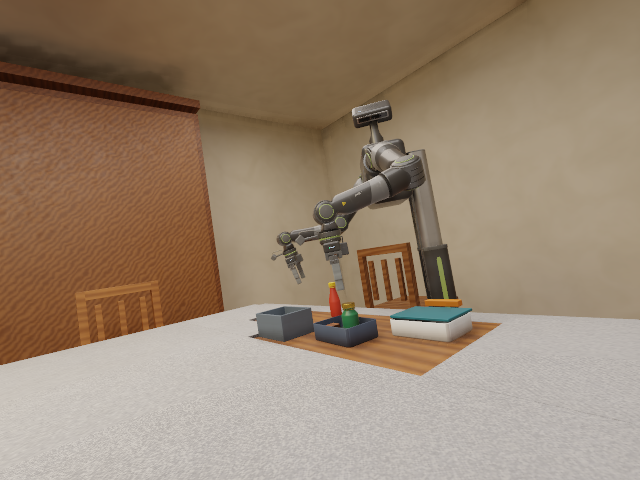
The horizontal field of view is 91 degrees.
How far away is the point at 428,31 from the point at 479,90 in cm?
78.1

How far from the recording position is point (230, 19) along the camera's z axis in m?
2.580

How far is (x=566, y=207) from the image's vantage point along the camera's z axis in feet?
9.138

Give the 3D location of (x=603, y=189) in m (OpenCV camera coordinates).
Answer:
(2.319, -0.413, 2.590)

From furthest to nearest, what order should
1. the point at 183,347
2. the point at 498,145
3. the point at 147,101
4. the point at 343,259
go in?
1. the point at 343,259
2. the point at 498,145
3. the point at 147,101
4. the point at 183,347

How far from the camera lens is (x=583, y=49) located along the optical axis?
8.564 ft

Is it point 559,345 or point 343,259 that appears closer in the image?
point 559,345

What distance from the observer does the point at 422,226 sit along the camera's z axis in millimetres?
1447

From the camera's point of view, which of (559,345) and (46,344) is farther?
(46,344)

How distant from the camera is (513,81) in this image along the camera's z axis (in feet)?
9.884

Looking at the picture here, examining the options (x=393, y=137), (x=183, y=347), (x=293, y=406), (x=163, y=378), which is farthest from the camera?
(x=393, y=137)

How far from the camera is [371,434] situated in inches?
15.64

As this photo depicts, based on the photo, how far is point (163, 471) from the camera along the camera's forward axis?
1.266ft

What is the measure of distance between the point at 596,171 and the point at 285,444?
10.870 feet

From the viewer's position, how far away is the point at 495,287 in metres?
3.295

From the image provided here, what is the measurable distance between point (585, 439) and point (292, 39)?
3355mm

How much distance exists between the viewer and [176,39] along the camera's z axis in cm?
270.8

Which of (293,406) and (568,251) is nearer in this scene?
(293,406)

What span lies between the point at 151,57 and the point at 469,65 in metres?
3.127

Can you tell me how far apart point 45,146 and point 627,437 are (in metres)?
3.263

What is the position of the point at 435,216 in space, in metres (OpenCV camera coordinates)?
(0.525, -0.107, 1.439)

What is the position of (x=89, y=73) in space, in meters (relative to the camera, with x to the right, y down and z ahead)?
(-2.161, -1.561, 2.968)

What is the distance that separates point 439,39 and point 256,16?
188.5cm
